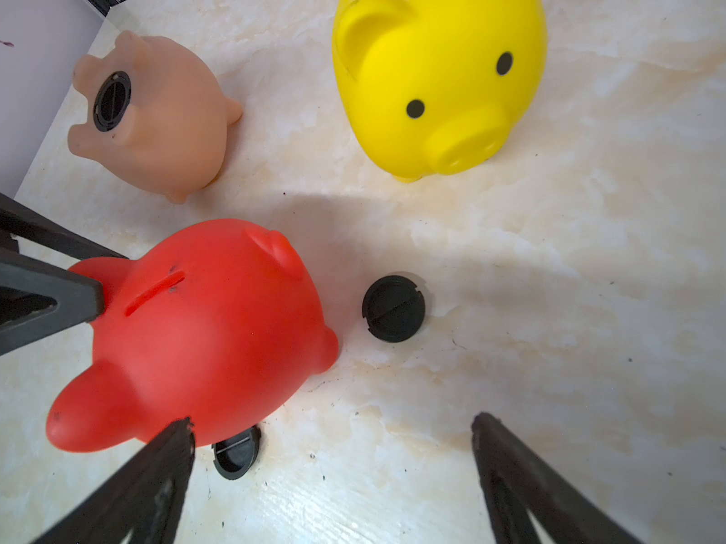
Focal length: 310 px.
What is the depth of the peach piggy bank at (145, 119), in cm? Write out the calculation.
Physical size: about 10.8 cm
Opposite edges: (116, 175), (185, 47)
Apparent size = sqrt((185 - 116)^2 + (175 - 47)^2) = 145 px
Depth = focal length * physical size / apparent size = 310 * 10.8 / 145 = 23.1 cm
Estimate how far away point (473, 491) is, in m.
0.15
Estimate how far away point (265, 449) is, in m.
0.20
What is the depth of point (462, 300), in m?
0.17
